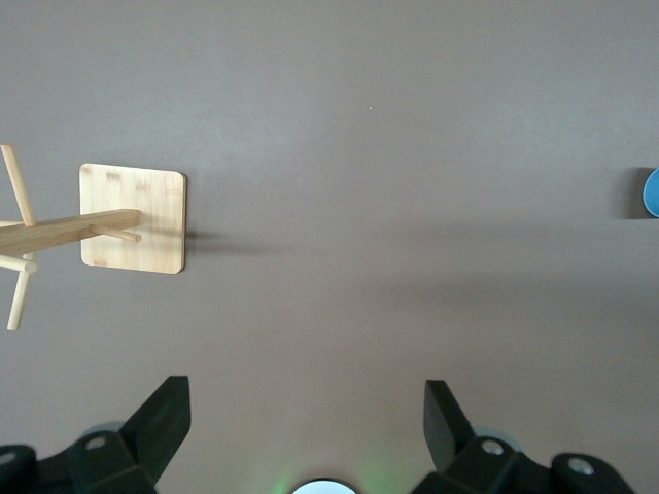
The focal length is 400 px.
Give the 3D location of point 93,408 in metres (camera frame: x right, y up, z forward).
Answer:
(-0.416, -0.272, 0.686)

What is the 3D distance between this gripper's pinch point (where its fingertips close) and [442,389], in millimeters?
57

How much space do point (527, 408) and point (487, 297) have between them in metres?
0.212

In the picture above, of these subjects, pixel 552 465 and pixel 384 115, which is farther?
pixel 384 115

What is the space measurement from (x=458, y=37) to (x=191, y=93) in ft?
1.316

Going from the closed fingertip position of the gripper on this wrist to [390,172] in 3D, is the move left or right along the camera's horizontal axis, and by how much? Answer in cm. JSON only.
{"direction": "right", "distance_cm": 9.9}

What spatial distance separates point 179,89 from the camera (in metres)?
0.591

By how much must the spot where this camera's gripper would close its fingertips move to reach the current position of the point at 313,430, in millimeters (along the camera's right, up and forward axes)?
(-23, -248, 524)

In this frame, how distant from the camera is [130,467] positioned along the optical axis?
0.091m

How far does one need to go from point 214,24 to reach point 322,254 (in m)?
0.374

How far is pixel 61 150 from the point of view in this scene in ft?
1.998

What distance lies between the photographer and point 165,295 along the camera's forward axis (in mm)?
649

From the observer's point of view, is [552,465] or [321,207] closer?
[552,465]

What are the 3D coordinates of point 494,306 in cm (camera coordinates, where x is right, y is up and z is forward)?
(26.2, -8.9, 64.4)

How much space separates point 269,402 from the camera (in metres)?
0.680

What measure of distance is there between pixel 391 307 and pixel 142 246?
407 mm

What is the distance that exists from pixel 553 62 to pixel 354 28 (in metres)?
0.295

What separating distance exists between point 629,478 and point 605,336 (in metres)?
0.270

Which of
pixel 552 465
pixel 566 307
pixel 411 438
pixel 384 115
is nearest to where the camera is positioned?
pixel 552 465

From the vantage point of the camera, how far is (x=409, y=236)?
626 mm

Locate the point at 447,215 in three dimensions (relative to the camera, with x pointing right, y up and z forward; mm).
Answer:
(178, 56, 620)

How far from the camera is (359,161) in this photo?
60.7 cm

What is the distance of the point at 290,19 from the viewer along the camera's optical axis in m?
0.572

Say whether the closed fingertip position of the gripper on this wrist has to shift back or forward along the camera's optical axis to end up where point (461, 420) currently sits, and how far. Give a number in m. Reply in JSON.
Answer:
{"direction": "back", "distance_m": 0.045}

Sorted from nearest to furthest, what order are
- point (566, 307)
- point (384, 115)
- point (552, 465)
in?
point (552, 465), point (384, 115), point (566, 307)

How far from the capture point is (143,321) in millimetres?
657
